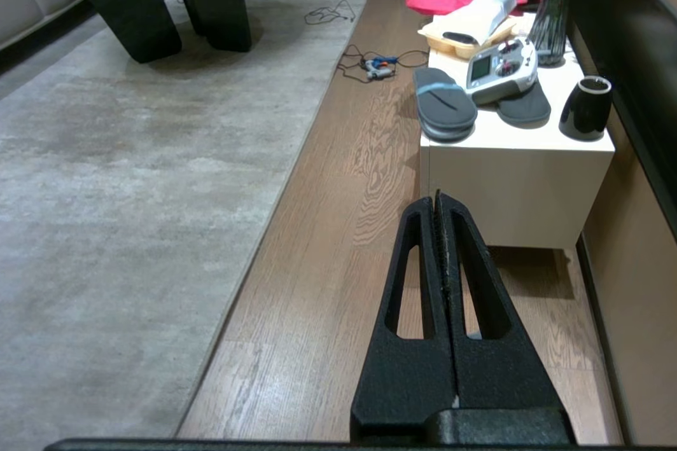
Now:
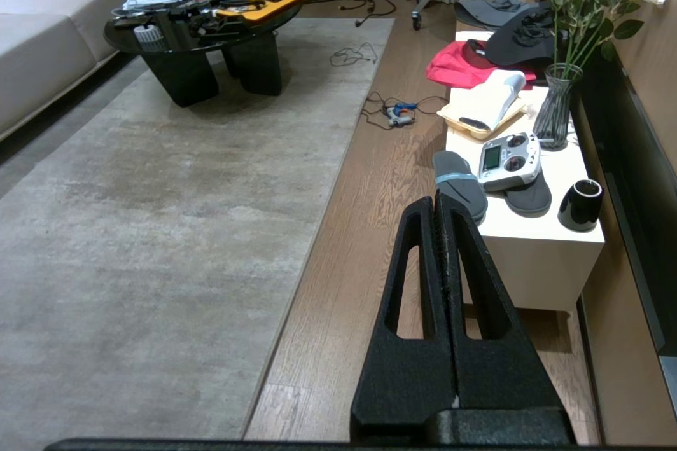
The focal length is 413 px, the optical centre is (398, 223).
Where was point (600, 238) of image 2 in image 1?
[609, 147]
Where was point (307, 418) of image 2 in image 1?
[269, 376]
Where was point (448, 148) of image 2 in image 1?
[431, 66]
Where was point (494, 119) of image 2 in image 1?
[482, 34]
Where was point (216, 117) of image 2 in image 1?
[177, 73]
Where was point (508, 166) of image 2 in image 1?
[500, 72]
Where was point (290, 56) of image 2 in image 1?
[262, 15]
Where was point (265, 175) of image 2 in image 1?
[230, 127]
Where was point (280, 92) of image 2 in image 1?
[250, 49]
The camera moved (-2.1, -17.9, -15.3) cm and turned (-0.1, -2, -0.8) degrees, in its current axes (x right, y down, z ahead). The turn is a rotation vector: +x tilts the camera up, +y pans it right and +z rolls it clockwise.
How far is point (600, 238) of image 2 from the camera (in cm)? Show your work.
Match in image 1: (609, 147)
Lens distortion: small
Without the rotation = (609, 147) rotated by (0.1, 2, 0.8) degrees = (629, 148)
Disparity in y = 148 − 238 = -90 px
Pixels from centre = 148 − 223 = -75 px
Depth = (focal length × move down − pixels from centre × move ahead) ÷ disparity = (413 × (-17.9) − (-75) × (-15.3)) ÷ (-90) = (-7392.7 − 1147.5) ÷ (-90) = -8540.2 ÷ (-90) = 94.9 cm
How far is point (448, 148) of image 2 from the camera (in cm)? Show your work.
Match in image 1: (431, 66)
Lens distortion: small
Without the rotation = (431, 66) rotated by (0.1, 2, 0.8) degrees = (448, 65)
Disparity in y = 65 − 148 = -83 px
Pixels from centre = 65 − 223 = -158 px
Depth = (focal length × move down − pixels from centre × move ahead) ÷ disparity = (413 × (-17.9) − (-158) × (-15.3)) ÷ (-83) = (-7392.7 − 2417.4) ÷ (-83) = -9810.1 ÷ (-83) = 118.2 cm
